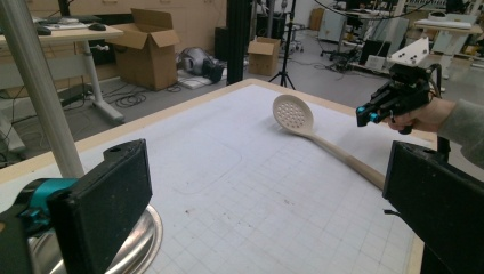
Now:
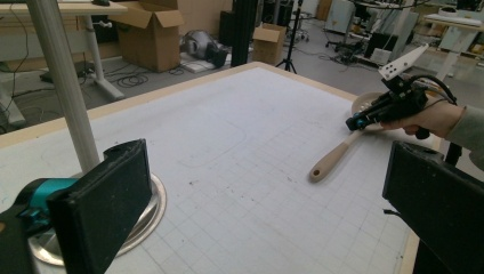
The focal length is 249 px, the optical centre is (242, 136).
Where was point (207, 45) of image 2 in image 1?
[203, 61]
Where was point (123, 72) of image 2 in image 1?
[121, 92]
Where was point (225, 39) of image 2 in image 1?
[220, 54]
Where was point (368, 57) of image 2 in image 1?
[362, 64]
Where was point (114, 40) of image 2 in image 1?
[111, 62]
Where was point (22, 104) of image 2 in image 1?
[22, 130]
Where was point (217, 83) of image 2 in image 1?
[212, 104]
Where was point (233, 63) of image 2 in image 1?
[228, 80]
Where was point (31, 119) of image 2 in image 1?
[31, 144]
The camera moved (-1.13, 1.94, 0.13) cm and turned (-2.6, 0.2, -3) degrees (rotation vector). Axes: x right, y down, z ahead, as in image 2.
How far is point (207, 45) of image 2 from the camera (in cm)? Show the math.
In image 1: (203, 61)
Lens distortion: small
Without the rotation = (203, 61) rotated by (2.6, -0.2, 3) degrees = (206, 46)
Parallax in x = 206 - 207 = -1 px, too small to triangulate
Depth ~ 256.7 cm
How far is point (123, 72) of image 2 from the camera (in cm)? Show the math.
In image 1: (121, 92)
Lens distortion: small
Without the rotation = (121, 92) rotated by (2.6, -0.2, 3) degrees = (122, 74)
Parallax in y = 74 - 72 = 2 px, too small to triangulate
Depth ~ 222.1 cm
